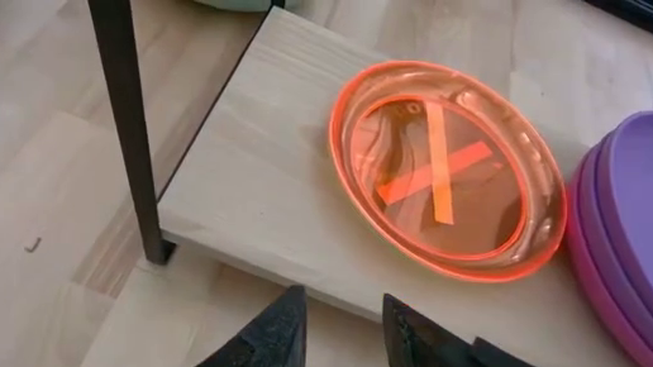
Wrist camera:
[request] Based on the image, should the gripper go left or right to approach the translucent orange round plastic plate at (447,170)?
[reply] Right.
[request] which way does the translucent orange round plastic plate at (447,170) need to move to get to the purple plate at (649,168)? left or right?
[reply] Right.
